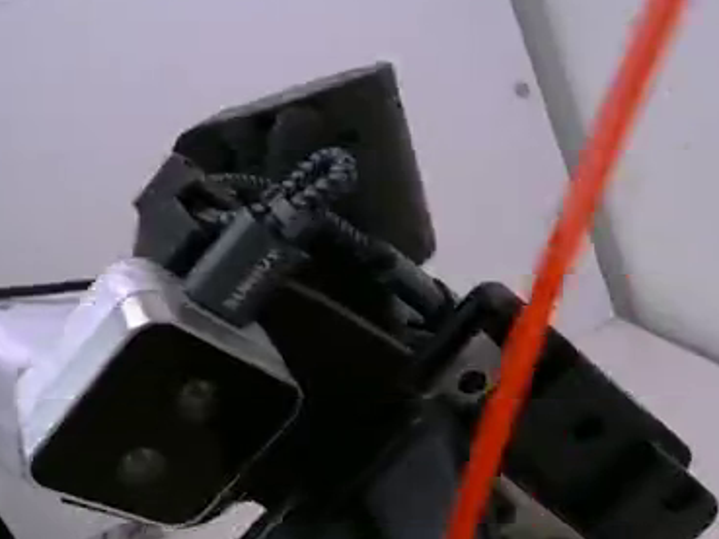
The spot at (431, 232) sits two hundred thirty-two millimetres from the camera.
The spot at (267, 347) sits one hundred forty-nine millimetres from the camera.
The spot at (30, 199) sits seven hundred eighty millimetres from the camera.
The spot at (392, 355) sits one hundred seventy-one millimetres from the camera.
